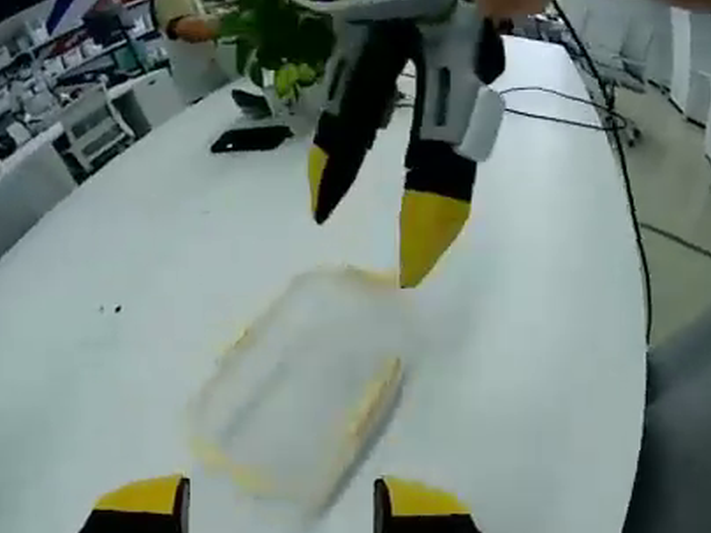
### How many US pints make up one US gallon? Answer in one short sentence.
There are 8 US pints in one US gallon.

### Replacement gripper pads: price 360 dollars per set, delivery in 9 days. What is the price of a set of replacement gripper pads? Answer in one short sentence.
A set of replacement gripper pads costs 360 dollars.

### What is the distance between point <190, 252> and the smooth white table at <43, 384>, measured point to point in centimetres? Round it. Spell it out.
Twenty-seven centimetres.

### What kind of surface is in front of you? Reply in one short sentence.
It is a large, smooth white tabletop in an indoor workspace.

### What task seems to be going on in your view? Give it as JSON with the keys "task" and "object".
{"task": "handling an item with two grippers", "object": "blurry, pale item with a yellowish edge"}

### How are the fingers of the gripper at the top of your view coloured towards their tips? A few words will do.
Black with yellow sections

